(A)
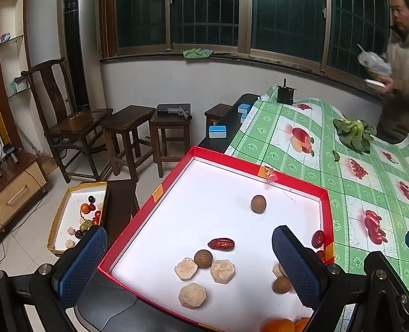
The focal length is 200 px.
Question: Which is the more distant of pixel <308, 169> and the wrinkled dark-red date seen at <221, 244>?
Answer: Pixel <308, 169>.

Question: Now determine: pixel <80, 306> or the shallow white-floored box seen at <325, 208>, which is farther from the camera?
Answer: The shallow white-floored box seen at <325, 208>.

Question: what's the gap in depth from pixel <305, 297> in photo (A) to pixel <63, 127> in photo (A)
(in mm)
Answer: About 1077 millimetres.

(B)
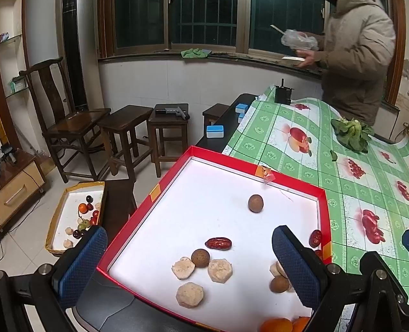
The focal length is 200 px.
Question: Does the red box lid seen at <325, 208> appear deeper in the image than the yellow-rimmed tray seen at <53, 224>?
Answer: No.

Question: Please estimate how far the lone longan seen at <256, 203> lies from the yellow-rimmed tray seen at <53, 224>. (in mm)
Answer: About 630 millimetres.

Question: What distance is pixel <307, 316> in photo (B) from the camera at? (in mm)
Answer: About 141 millimetres.

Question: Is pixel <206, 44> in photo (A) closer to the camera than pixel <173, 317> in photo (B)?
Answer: No.

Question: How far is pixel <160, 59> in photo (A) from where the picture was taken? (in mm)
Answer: About 1412 millimetres.

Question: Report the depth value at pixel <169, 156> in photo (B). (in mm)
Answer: About 1503 millimetres.

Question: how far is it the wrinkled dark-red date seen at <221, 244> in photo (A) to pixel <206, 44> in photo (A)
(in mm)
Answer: About 1629 millimetres.

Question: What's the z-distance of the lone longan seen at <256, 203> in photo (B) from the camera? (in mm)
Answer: About 270 millimetres.

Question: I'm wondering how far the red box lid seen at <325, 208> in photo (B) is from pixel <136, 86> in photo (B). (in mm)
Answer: About 1724 millimetres.

